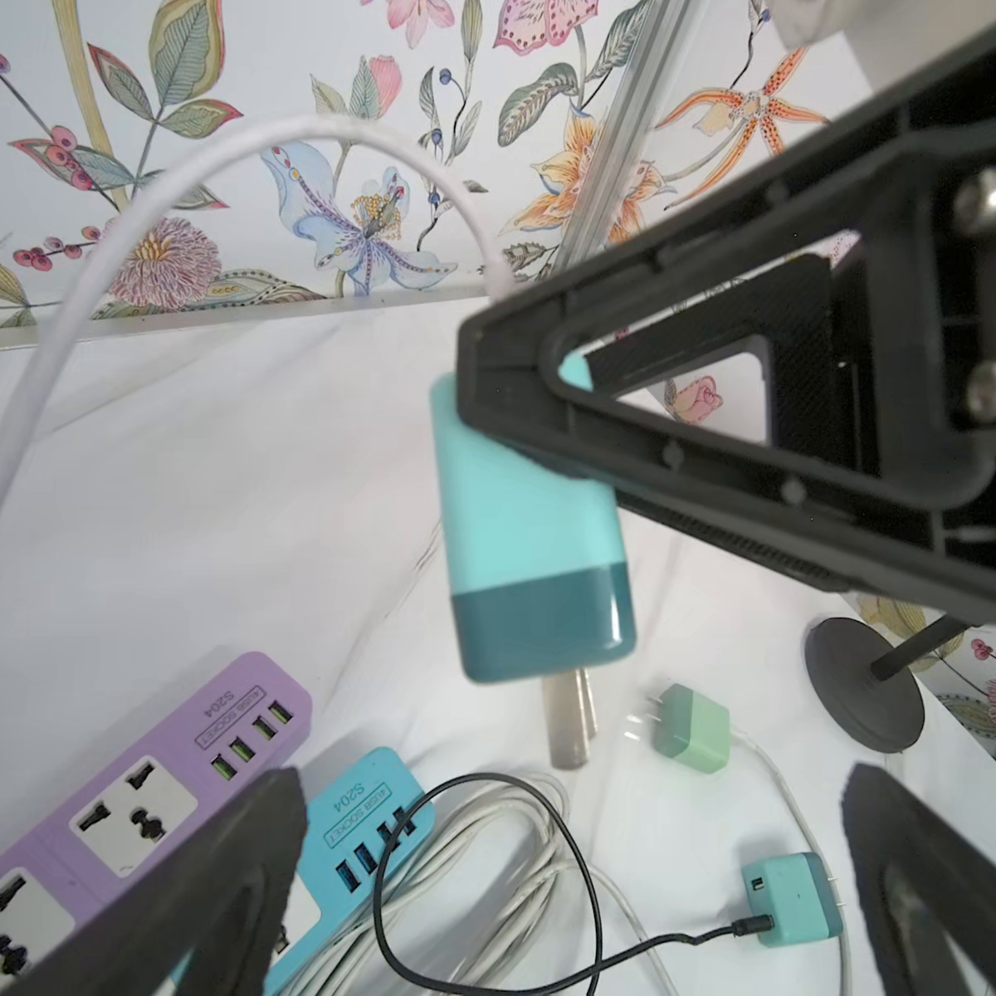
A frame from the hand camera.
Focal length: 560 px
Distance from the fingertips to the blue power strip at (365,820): 22.6 centimeters.
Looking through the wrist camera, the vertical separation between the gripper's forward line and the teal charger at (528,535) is 4.6 centimeters up.
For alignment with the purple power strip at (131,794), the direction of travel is left.
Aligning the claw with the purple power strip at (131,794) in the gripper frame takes 19.3 centimeters left and 13.3 centimeters down.
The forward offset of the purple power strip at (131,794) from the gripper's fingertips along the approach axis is 9.7 centimeters.
